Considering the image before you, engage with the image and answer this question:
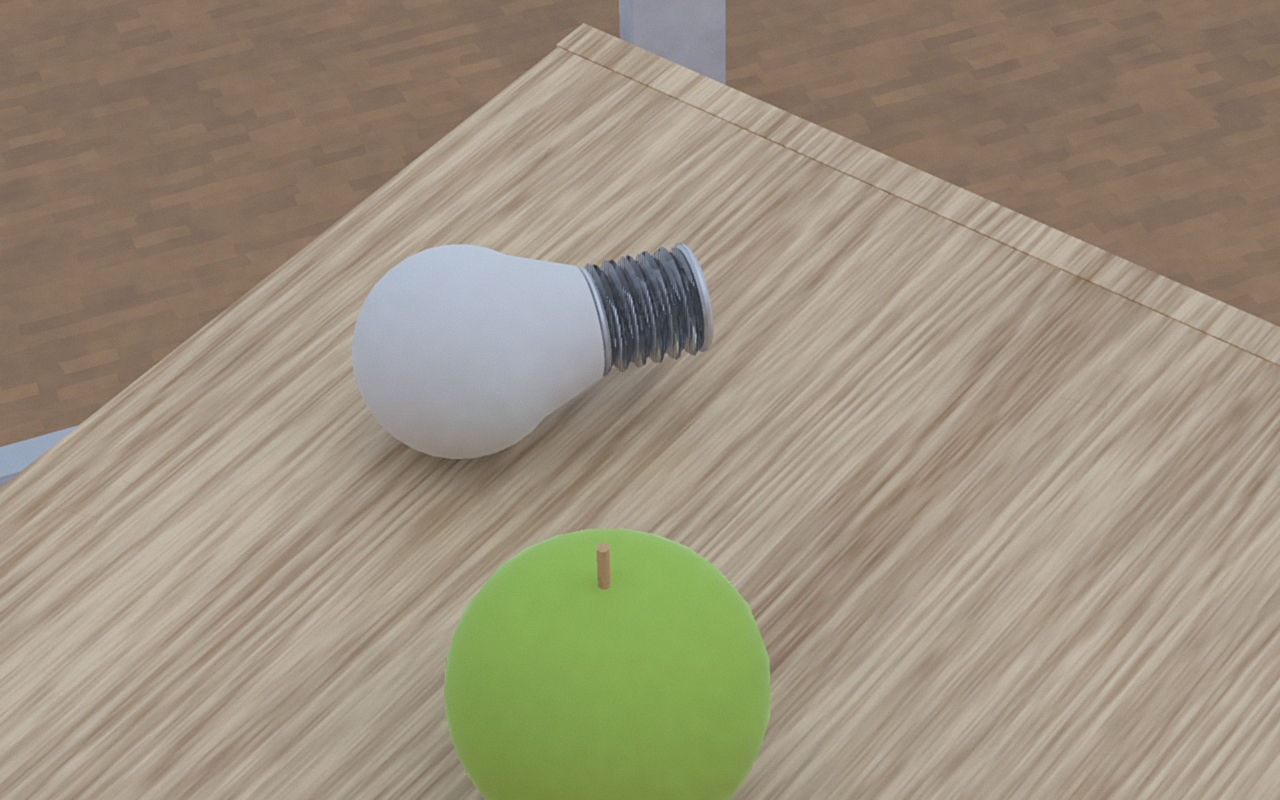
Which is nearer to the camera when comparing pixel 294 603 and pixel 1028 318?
pixel 294 603

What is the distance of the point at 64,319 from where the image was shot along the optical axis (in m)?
2.98

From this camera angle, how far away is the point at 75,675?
662mm

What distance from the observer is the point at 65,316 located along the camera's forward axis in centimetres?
298.2

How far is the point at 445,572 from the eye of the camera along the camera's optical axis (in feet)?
2.24

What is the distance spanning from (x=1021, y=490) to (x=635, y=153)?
0.15 meters

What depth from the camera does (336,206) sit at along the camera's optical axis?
3.10 meters

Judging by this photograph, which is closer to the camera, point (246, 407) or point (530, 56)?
point (246, 407)

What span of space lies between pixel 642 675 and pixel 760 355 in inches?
6.29

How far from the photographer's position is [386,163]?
3.15 m

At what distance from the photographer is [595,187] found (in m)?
0.78

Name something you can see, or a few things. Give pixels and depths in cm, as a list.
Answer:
- bulb [514, 339]: 67.9 cm

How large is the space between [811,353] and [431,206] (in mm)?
107

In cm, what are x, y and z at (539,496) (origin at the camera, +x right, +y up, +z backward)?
(-2.2, -2.1, -69.9)

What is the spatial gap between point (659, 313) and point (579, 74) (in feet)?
0.43

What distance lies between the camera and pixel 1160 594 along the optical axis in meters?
0.67

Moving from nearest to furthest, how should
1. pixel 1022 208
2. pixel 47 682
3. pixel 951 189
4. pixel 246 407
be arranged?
pixel 47 682 → pixel 246 407 → pixel 951 189 → pixel 1022 208

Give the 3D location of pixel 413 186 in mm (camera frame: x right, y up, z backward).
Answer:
(-56, 53, -780)
